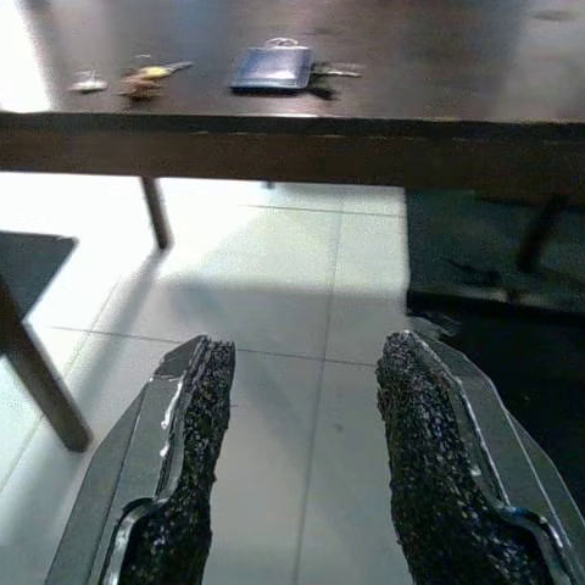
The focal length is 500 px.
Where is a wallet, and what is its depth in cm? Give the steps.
Pixel: (272, 68)
Edges: (238, 68), (311, 68)
Size in pixels = 311 - 238 = 73 px
Actual size ≈ 7.3 cm
Depth = focal length · actual size / size in pixels = 500 · 7.3 / 73 = 50.0 cm
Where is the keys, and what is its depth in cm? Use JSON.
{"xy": [144, 79], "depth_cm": 50.9}
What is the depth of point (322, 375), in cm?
113.6
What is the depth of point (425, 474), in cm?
7.8
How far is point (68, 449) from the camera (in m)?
1.000
